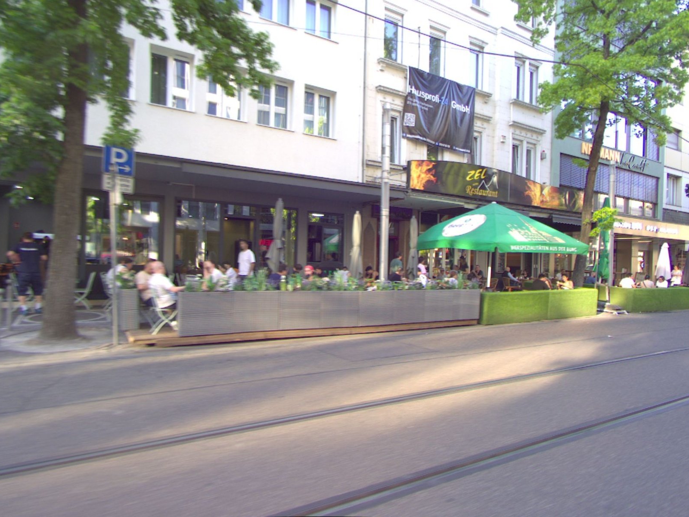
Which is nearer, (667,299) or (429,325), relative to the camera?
(429,325)

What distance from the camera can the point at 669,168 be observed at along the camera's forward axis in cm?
2970

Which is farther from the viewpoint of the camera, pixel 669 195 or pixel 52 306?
pixel 669 195

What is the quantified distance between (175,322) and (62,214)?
2.59m

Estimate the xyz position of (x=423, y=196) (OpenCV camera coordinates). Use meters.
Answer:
(2.65, -2.03, 14.55)

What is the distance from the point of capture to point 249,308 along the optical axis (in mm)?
7984

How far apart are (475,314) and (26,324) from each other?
10.4 metres

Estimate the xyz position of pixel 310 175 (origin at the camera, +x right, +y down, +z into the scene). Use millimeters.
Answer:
(-962, -2247, 11934)

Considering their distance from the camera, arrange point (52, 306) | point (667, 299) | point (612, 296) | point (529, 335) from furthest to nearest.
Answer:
point (667, 299), point (612, 296), point (529, 335), point (52, 306)

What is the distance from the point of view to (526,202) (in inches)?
698

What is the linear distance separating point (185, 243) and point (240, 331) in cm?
1163

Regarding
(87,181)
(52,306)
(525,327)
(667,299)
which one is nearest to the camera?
(52,306)

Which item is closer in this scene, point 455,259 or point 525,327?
point 525,327

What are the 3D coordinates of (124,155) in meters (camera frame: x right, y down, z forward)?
(-4.51, -2.02, 8.45)

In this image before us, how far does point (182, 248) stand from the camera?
16752mm

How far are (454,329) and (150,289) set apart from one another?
651cm

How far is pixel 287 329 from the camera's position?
8.43 meters

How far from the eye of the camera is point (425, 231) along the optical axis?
1441 centimetres

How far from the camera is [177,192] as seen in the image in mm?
12302

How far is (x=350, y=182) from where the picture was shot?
12.8m

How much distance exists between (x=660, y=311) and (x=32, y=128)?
17.9m

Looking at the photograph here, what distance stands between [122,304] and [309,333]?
3.64m

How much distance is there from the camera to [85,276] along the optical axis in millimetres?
11099
